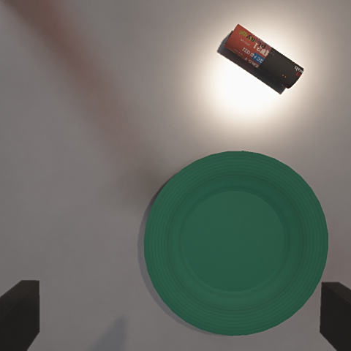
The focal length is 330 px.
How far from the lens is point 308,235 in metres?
0.300

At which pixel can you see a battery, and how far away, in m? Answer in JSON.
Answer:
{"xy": [263, 56], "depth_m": 0.283}

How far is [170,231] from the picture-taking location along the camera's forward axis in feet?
0.956

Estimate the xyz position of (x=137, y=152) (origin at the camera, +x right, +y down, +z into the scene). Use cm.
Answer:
(-3.4, -2.1, 29.7)

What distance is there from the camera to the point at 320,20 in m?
0.306

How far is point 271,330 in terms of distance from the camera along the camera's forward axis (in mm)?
312

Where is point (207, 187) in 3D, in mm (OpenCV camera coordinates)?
(28, 11, 294)

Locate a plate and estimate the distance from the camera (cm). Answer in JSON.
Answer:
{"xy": [235, 243], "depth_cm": 30.3}

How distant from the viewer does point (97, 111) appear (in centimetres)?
29.3

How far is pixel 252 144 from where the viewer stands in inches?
12.01

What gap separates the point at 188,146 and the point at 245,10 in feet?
0.439

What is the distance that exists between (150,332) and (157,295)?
35mm

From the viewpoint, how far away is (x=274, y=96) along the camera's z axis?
305 millimetres

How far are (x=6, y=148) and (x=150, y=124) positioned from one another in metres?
0.132

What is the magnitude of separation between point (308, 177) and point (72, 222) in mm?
222

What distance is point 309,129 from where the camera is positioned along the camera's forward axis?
30.9 cm
